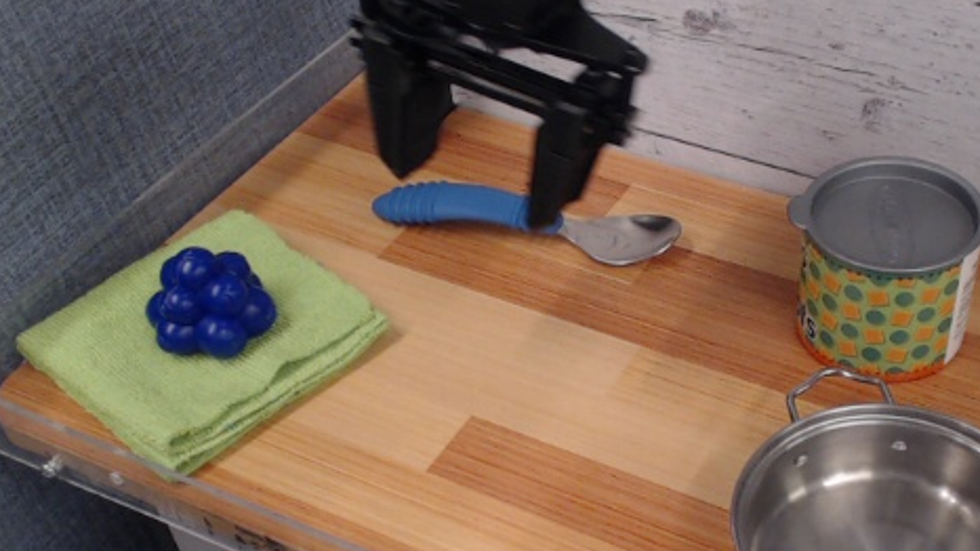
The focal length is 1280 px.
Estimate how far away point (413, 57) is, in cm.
41.5
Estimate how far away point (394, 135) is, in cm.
42.9
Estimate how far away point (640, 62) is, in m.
0.393
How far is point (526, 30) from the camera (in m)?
0.390
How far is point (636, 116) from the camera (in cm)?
40.6
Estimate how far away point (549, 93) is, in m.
0.405
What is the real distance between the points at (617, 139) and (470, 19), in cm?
5.8
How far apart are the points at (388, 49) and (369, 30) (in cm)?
0.9
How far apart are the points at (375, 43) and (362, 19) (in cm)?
1.7
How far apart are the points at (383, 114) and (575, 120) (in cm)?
7.2
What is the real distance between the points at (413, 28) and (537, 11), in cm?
4.9
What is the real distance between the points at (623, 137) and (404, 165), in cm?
8.4
